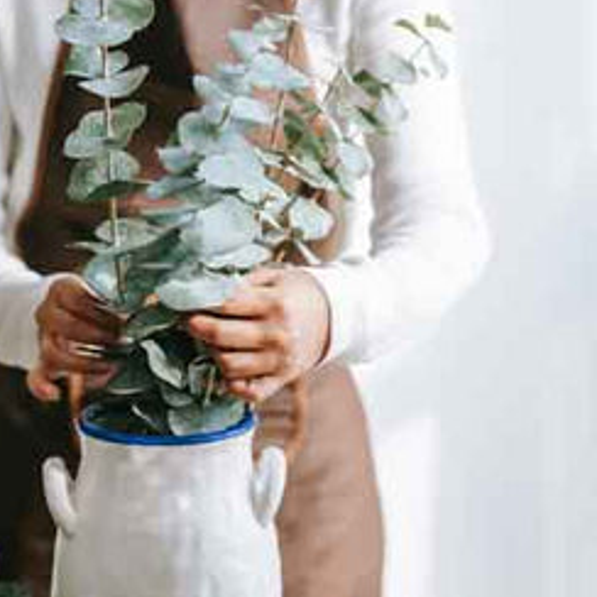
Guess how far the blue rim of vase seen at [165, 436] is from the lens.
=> 242 cm.
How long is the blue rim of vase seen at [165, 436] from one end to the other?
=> 13 cm.
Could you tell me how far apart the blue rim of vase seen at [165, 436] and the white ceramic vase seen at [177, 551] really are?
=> 9 cm.
